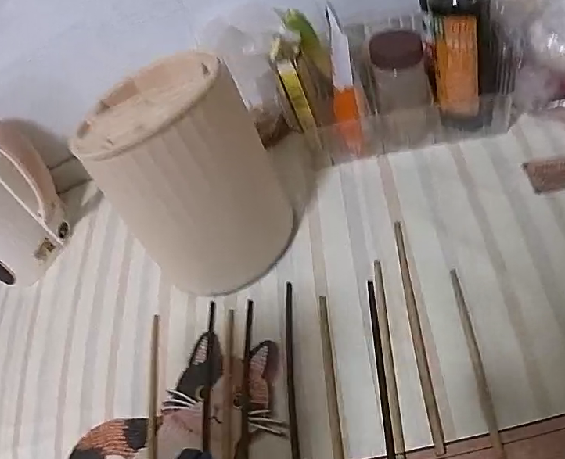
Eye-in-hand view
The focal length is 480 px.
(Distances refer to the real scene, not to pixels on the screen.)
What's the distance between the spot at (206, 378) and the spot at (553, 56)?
Around 495 millimeters.
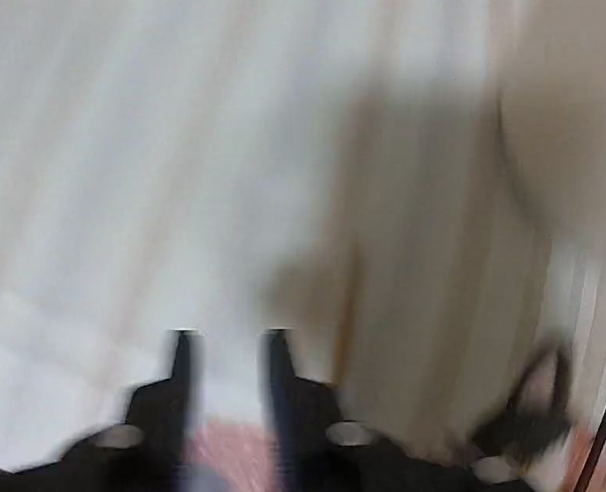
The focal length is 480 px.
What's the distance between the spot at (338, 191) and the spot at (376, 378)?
Around 93 millimeters.
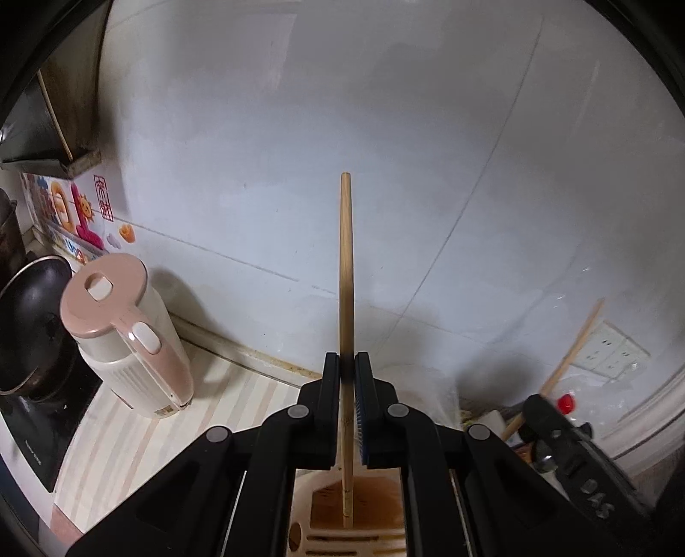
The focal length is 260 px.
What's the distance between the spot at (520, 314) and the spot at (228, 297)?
Around 371 millimeters.
